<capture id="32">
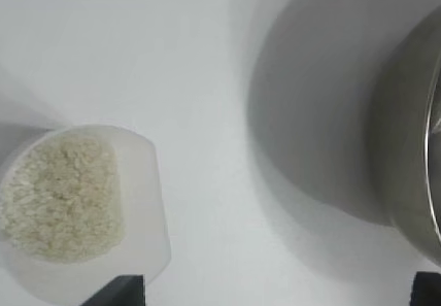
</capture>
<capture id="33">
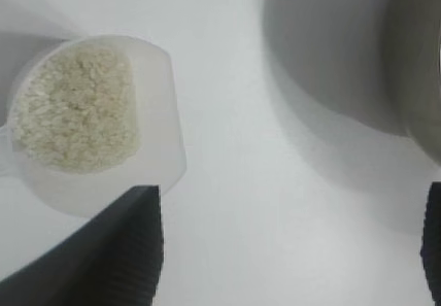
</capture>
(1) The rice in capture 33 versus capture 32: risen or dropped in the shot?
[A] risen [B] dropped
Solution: [A] risen
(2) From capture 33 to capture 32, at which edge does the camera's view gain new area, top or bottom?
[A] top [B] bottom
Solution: [A] top
